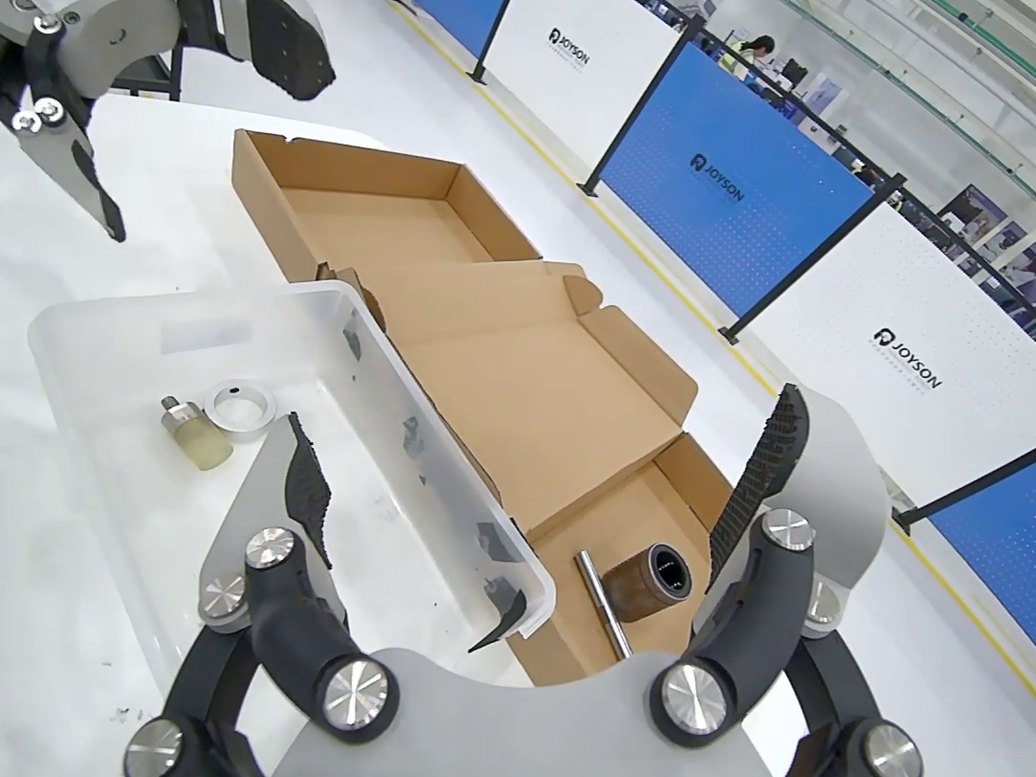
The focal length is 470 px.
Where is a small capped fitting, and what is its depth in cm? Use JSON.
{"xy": [196, 438], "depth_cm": 32.8}
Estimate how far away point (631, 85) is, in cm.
279.6
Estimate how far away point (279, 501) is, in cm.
9.3
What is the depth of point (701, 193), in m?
2.692
